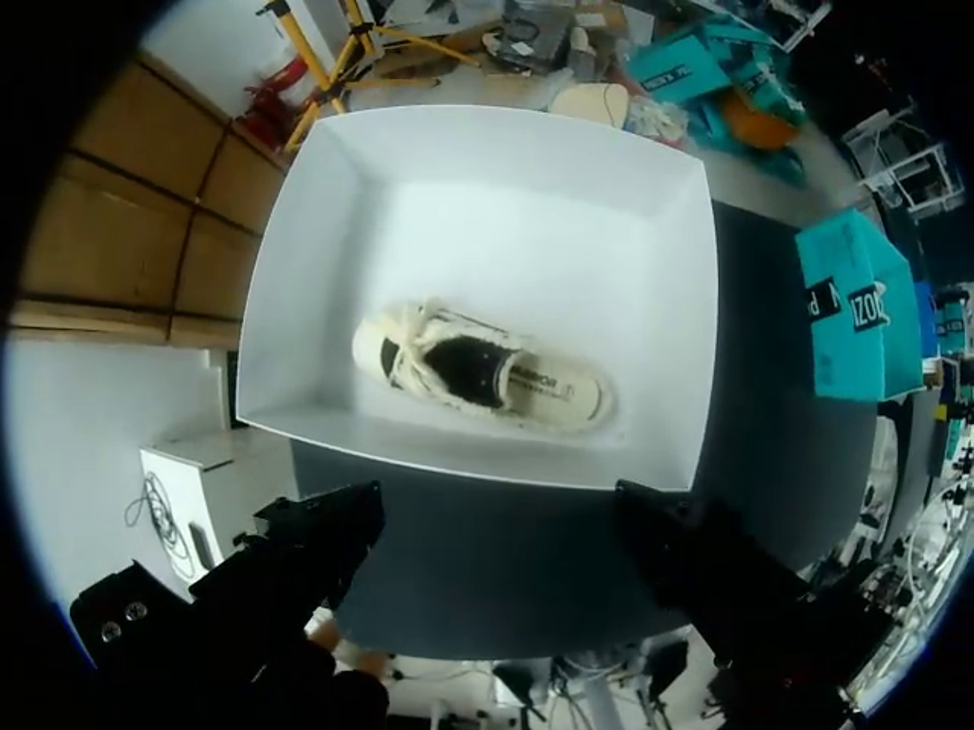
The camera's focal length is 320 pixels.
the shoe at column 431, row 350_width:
3.0 inches
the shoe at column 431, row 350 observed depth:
10.7 inches
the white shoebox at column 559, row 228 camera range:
13.4 inches
